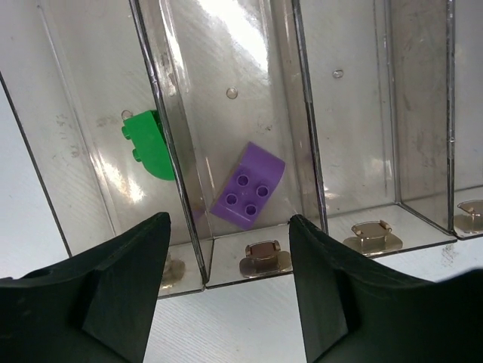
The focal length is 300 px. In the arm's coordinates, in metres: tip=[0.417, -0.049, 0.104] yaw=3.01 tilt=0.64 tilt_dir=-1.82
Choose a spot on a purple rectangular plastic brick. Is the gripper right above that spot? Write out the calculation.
Purple rectangular plastic brick: at (255, 178)
Spot straight below the gripper: (223, 189)
Offset right in the image: about 0.022 m
Offset up in the image: about 0.008 m
Image right, in the arm's axes = (cos(yaw), sin(yaw)) = (cos(3.01), sin(3.01)) = (-0.991, 0.131)
Image up, in the arm's axes = (-sin(yaw), cos(yaw)) = (-0.131, -0.991)
Move = offset right * image right + offset up * image up = 0.022 * (-0.991, 0.131) + 0.008 * (-0.131, -0.991) = (-0.023, -0.005) m
Goal = tip + move = (0.417, -0.049) + (-0.023, -0.005) = (0.394, -0.054) m
Length of the move = sqrt((-0.023)^2 + (-0.005)^2) = 0.024 m
Lined up (within 0.02 m)? 0.024 >= 0.02, so no
